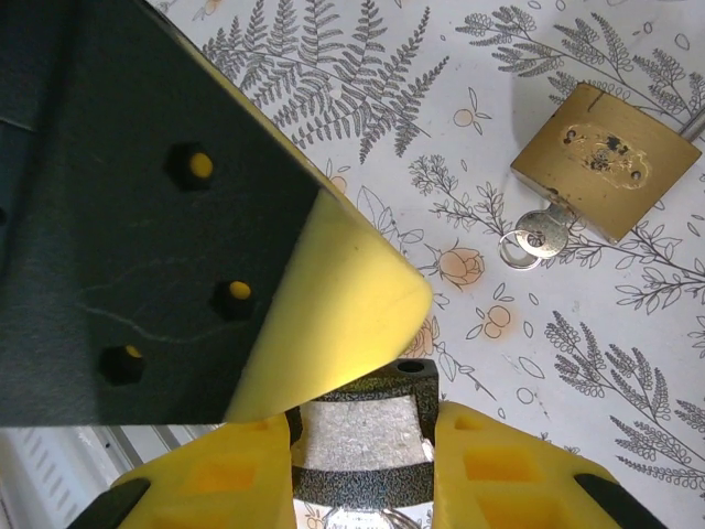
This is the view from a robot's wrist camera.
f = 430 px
Q: Check whether the distance from the camera to the padlock @ x=606, y=160 is below 8 cm.
A: no
Q: Relative to the black-and-yellow wedge @ x=165, y=220, how far back does the key @ x=542, y=229 sit? Roughly is fine.
A: Taking the black-and-yellow wedge @ x=165, y=220 as the reference, the key @ x=542, y=229 is farther away by 11 cm.
Q: From the camera, how far is the spot at x=628, y=466? Roughly is fine.
A: The distance from the camera to the spot at x=628, y=466 comes out to 15 cm.
Q: How far is the spot at x=657, y=298 from where the picture was taken? Roughly is fine.
A: Along the camera's viewing axis, the spot at x=657, y=298 is 15 cm out.
Q: Quick one: the spot at x=521, y=219 nearer the lens than the spot at x=321, y=127?
A: yes
Q: Depth reading at the spot at x=574, y=166? Roughly is fine.
A: The spot at x=574, y=166 appears at a camera distance of 15 cm.
Q: If you stretched a string from the key @ x=542, y=229 straight to the padlock @ x=606, y=160, how long would it be? Roughly is fine.
A: Going straight from the key @ x=542, y=229 to the padlock @ x=606, y=160 covers 3 cm.
Q: Quick one: depth of the spot at x=35, y=474? Roughly is fine.
A: From the viewpoint of this photo, the spot at x=35, y=474 is 29 cm away.
